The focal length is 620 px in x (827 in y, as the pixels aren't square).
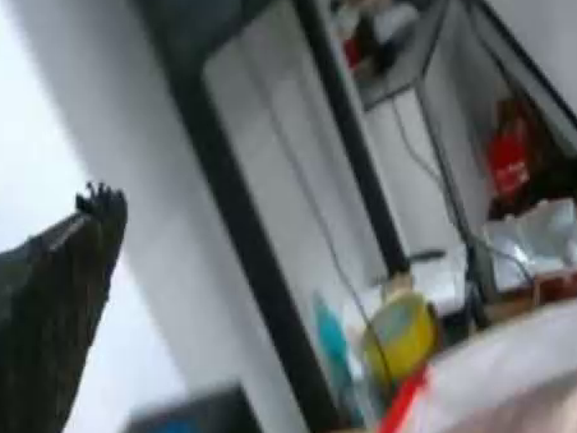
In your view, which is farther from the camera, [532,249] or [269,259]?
[532,249]

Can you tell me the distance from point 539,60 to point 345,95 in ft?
5.300

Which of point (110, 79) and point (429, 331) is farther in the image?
point (429, 331)

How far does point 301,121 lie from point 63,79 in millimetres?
611

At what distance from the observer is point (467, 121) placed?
2421mm

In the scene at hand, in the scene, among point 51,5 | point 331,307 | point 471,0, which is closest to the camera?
point 51,5

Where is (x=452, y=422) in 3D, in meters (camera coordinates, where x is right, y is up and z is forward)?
(0.075, -0.071, 0.280)

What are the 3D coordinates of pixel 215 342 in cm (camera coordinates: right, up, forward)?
(-11.0, -14.5, 96.1)

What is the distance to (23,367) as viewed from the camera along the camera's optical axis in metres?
0.090

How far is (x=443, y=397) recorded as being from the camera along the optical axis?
0.920 ft

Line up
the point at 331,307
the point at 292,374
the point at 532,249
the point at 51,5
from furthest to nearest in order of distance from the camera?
the point at 532,249 → the point at 331,307 → the point at 292,374 → the point at 51,5

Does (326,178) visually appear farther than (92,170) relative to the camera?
Yes

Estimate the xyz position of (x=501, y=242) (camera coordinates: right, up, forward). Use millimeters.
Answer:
(659, -60, 1882)

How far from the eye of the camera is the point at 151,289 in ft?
2.843

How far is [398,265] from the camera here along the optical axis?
1.455m

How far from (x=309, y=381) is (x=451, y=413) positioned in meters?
0.717

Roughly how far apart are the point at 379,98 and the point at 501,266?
512mm

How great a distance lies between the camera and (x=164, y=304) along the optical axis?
2.897ft

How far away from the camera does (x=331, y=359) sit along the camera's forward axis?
1.070 m

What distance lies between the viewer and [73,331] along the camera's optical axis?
0.337 feet

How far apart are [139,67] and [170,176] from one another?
127 mm

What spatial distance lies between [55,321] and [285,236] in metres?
1.046

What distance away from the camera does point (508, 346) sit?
0.282m
